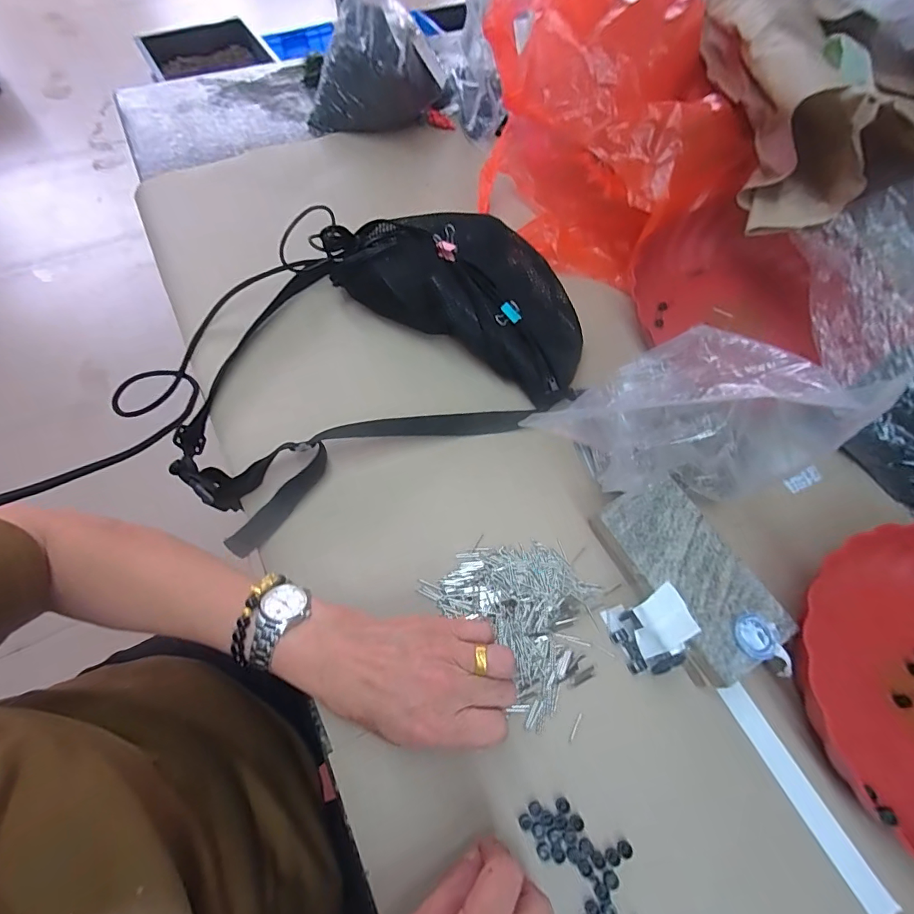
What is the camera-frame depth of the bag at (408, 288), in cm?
43.7
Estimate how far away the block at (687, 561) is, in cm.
36.8
